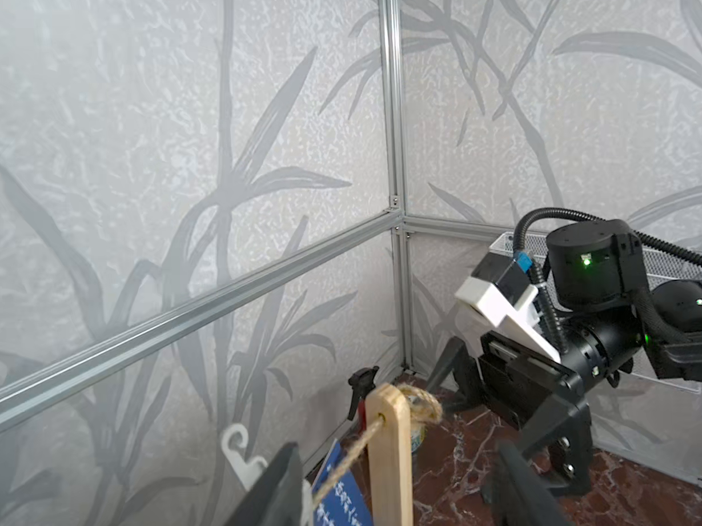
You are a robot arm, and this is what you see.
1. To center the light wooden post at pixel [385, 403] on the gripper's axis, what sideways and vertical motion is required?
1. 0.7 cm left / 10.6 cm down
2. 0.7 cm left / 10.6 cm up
1
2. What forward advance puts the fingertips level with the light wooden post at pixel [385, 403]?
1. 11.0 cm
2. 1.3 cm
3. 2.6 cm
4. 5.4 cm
1
